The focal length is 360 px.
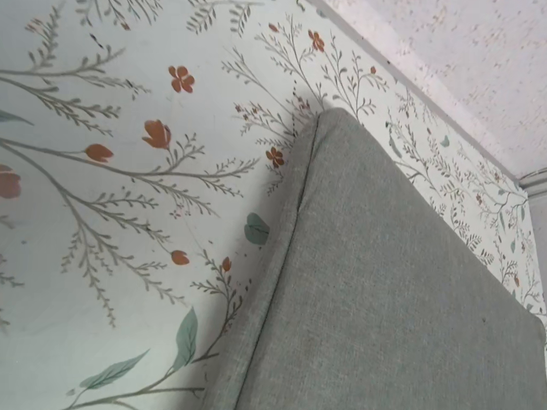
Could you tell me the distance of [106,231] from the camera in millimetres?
185

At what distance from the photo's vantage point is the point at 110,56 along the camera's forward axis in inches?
8.08

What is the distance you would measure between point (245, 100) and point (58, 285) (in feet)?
0.501

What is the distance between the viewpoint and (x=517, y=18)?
1.177 feet

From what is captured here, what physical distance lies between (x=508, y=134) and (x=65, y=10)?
553mm

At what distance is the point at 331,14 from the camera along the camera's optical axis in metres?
0.360

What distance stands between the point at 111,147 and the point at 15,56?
0.050 m

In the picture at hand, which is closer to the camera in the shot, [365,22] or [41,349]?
[41,349]

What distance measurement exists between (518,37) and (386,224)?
0.289m

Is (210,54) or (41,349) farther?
(210,54)

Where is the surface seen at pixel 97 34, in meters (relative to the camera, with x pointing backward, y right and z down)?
(-0.205, -0.088, -0.081)

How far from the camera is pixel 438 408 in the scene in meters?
0.237

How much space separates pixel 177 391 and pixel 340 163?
0.163 m

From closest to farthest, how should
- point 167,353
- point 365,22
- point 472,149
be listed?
point 167,353
point 365,22
point 472,149

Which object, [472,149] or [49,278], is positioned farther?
[472,149]

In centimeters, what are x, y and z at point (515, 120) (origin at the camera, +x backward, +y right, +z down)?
(-48.3, 34.9, -11.4)

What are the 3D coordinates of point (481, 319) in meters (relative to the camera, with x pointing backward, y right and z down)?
(-0.311, 0.197, 0.101)

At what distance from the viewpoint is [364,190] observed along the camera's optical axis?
0.848 feet

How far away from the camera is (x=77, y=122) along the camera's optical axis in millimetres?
187

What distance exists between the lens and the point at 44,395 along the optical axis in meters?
0.153

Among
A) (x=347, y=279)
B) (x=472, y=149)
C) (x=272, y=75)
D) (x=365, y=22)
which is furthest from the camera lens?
(x=472, y=149)

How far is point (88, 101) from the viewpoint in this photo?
0.193 meters
